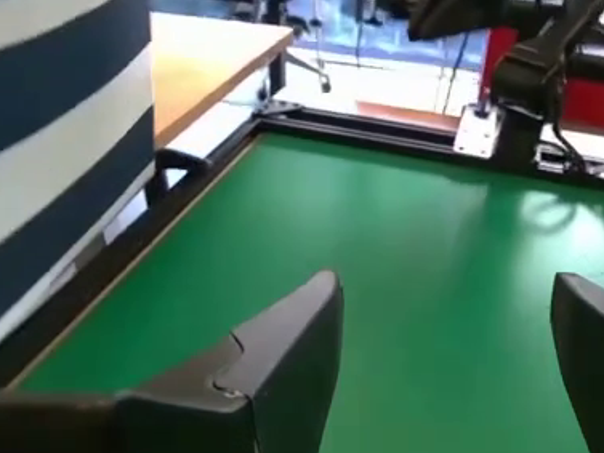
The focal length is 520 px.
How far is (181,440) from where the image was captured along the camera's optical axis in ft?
0.15

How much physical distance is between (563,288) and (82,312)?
470 mm

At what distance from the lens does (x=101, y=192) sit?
517 mm

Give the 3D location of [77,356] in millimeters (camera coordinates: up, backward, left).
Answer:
(-105, -461, 180)

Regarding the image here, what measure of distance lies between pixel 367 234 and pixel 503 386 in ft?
0.75

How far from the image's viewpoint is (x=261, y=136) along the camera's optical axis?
0.77m

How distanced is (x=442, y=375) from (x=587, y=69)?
79.2 centimetres

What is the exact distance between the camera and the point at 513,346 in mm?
442

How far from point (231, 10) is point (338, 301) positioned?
2.13m

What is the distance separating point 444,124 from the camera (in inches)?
30.50

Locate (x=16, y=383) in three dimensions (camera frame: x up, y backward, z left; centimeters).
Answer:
(-11.9, -43.6, 21.3)

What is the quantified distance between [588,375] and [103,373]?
0.42 metres

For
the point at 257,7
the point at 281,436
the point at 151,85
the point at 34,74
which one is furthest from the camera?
the point at 257,7

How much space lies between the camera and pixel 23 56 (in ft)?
1.20

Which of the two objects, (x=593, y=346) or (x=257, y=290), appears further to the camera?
(x=257, y=290)

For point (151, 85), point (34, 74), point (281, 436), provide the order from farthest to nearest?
point (151, 85)
point (34, 74)
point (281, 436)

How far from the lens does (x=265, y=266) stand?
542 millimetres

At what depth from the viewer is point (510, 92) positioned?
58.8cm

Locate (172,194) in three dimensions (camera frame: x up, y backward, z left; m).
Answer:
(0.037, -0.627, 0.145)

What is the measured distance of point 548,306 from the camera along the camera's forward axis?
477 millimetres

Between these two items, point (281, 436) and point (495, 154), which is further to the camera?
point (495, 154)

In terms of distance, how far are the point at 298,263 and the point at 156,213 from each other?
0.563 ft

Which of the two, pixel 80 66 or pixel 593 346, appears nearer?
pixel 593 346
